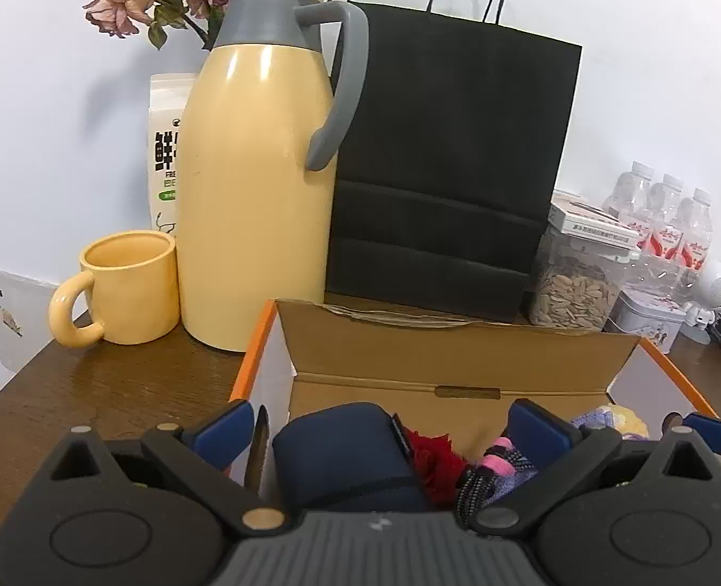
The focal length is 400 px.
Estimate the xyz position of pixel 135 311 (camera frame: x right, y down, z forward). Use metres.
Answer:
(-0.197, 0.015, 0.309)

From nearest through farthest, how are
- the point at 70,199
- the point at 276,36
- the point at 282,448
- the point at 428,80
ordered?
the point at 282,448
the point at 276,36
the point at 428,80
the point at 70,199

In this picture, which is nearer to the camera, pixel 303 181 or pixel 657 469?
pixel 657 469

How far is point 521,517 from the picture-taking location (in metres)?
0.058

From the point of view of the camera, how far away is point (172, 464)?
0.076 m

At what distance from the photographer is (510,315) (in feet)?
1.466

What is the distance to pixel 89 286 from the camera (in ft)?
0.927

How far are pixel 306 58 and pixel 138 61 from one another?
41.6 cm

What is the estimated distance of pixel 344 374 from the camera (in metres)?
0.312

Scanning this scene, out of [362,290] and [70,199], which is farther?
[70,199]

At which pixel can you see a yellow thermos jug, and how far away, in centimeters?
(256,159), 27.0 centimeters

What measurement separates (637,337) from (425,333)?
0.676ft

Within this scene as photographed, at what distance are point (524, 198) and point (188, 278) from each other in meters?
0.339

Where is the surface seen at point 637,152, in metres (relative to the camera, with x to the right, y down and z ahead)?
(0.391, -0.204, 0.444)

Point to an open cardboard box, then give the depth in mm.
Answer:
[256, 352], 223 mm

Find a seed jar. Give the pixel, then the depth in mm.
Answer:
[571, 288], 412 mm

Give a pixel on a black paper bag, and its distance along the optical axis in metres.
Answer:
[449,159], 0.394 metres

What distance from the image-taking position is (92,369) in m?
0.282

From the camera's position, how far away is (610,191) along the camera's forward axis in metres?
0.477

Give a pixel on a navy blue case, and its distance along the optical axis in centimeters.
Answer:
(342, 460), 18.7 centimeters

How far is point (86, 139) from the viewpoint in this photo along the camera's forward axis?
533 mm

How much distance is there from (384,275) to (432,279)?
53 mm

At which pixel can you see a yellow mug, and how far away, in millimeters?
[121,288], 294 millimeters
